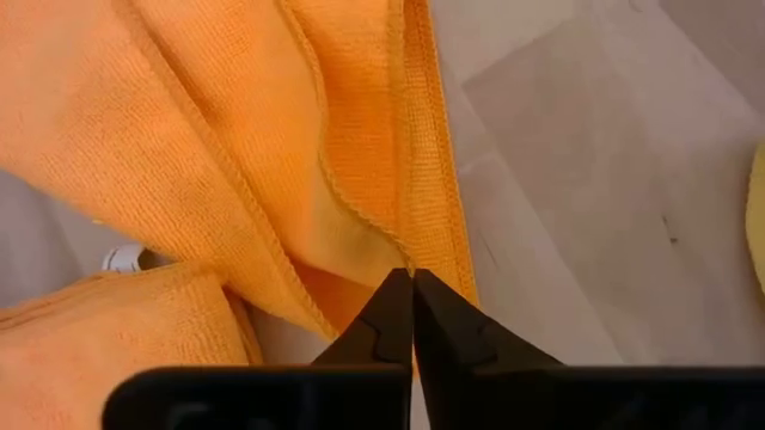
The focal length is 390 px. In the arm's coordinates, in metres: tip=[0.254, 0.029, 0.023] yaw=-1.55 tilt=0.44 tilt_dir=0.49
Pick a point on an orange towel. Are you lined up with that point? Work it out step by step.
Orange towel: at (227, 121)
Going straight down, the gripper lands at: (429, 269)
Offset right in the image ≈ -0.072 m
Offset up in the image ≈ 0.055 m
Image right, in the arm's axes = (cos(yaw), sin(yaw)) = (cos(-1.55), sin(-1.55)) = (0.021, -1.000)
Image up, in the arm's axes = (-sin(yaw), cos(yaw)) = (1.000, 0.021)
Move = offset right * image right + offset up * image up = -0.072 * (0.021, -1.000) + 0.055 * (1.000, 0.021) = (0.053, 0.073) m
Goal = tip + move = (0.254, 0.029) + (0.053, 0.073) = (0.307, 0.102) m
Distance to move = sqrt(0.053^2 + 0.073^2) = 0.090 m
Lined up (within 0.02 m)? 0.090 >= 0.02, so no
